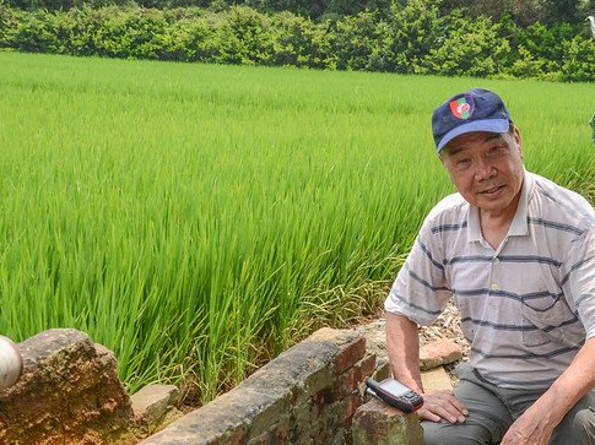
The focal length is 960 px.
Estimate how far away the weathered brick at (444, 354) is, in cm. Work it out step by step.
Opposite edges: (419, 358), (462, 346)
Real size ≈ 17.1 cm
Size in pixels = sqrt((462 - 419)^2 + (358 - 346)^2) = 45 px
Distance = focal length * real size / size in pixels = 960 * 17.1 / 45 = 364.8 cm
